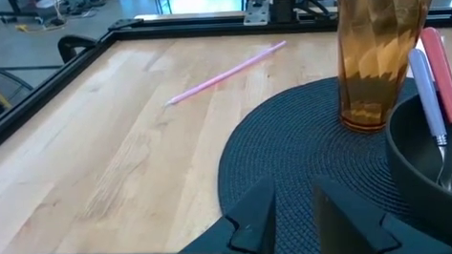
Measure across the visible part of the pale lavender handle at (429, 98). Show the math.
Actual size ≈ 8.4 cm
Edge pixels: (414, 48), (440, 134)
Size in the image = √((440 - 414)² + (134 - 48)²) = 90 px
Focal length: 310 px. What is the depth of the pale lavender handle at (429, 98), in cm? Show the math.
Distance from the camera = focal length × actual size / size in the image = 310 × 8.4 / 90 = 28.9 cm
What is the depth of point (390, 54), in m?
0.308
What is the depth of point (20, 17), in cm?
379.1
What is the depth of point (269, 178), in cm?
31.8
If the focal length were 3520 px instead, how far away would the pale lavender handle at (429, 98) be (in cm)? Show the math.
Distance from the camera = focal length × actual size / size in the image = 3520 × 8.4 / 90 = 328.5 cm
